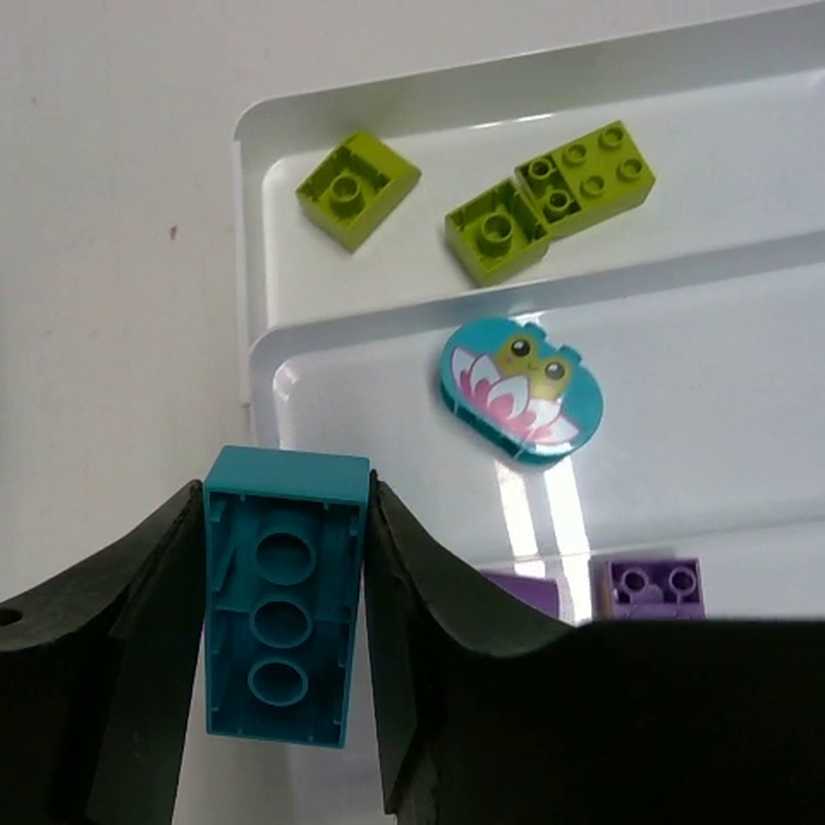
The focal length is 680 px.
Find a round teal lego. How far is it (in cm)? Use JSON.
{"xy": [525, 391], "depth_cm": 25.0}
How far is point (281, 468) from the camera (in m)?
0.137
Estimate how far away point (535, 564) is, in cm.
26.6
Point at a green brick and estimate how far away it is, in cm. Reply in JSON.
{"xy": [363, 179], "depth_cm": 30.2}
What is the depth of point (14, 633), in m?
0.067
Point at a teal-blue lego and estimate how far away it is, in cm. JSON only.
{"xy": [284, 507], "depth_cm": 13.4}
